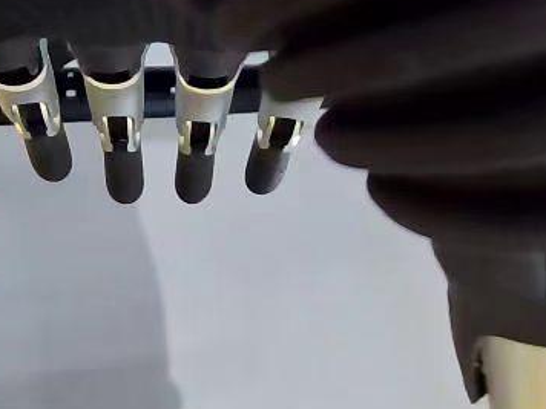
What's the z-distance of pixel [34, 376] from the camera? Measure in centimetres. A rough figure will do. It's 55 cm away.
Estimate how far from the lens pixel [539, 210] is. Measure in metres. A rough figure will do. Roughly 0.11 m.
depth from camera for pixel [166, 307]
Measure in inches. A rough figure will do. 26 in.
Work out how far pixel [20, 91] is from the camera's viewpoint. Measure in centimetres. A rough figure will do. It's roughly 15 cm from the lens.
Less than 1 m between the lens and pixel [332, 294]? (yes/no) Yes
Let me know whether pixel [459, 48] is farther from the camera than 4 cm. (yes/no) Yes
